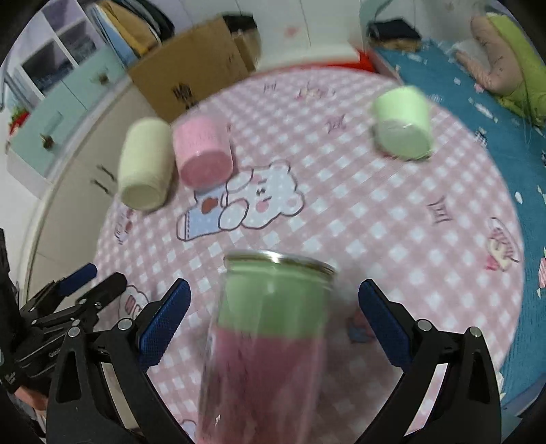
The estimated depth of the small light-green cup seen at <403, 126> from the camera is 14 centimeters.
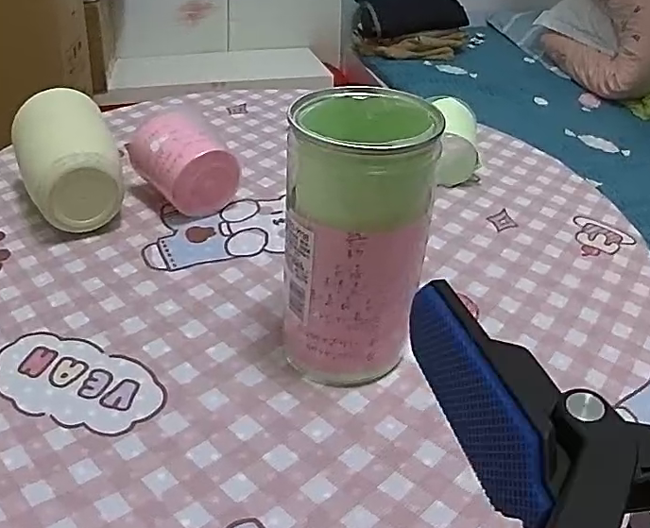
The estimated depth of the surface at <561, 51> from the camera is 157 centimeters.
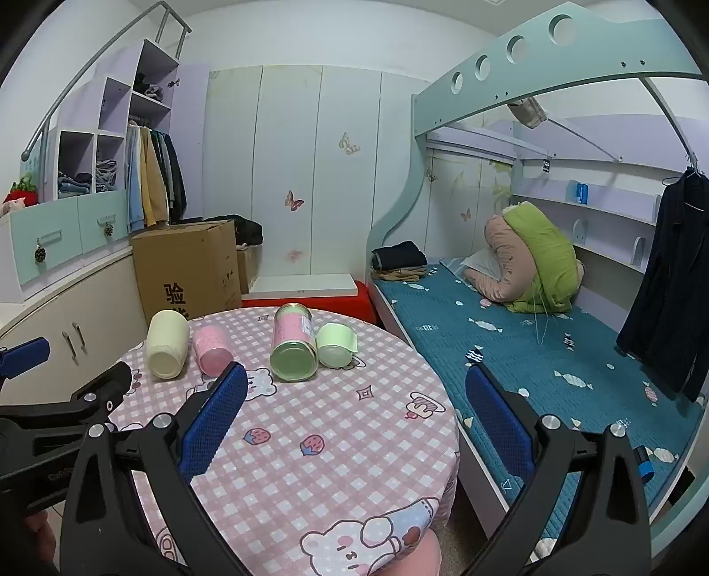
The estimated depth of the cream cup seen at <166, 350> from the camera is 32 centimeters.
